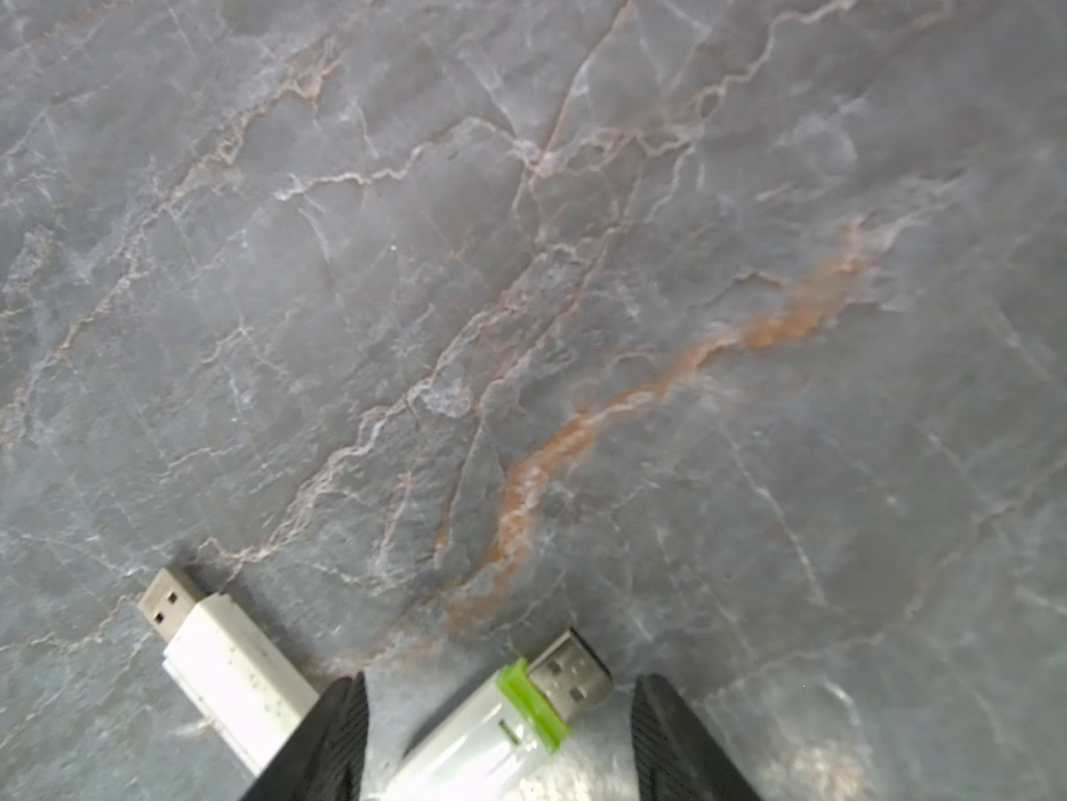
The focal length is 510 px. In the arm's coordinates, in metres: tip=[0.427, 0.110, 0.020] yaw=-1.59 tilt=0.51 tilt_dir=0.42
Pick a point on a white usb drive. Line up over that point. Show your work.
White usb drive: at (508, 726)
Spot straight below the gripper: (508, 688)
Offset right in the image ≈ 0.000 m
Offset up in the image ≈ -0.006 m
Image right, in the arm's axes = (cos(yaw), sin(yaw)) = (cos(-1.59), sin(-1.59)) = (-0.019, -1.000)
Image up, in the arm's axes = (-sin(yaw), cos(yaw)) = (1.000, -0.019)
Move = offset right * image right + offset up * image up = 0.000 * (-0.019, -1.000) + (-0.006) * (1.000, -0.019) = (-0.006, 0.000) m
Target = tip + move = (0.427, 0.110) + (-0.006, 0.000) = (0.421, 0.110) m
Distance to move = sqrt((-0.006)^2 + 0.000^2) = 0.006 m
Lined up already (within 0.02 m)? 0.006 < 0.02, so yes
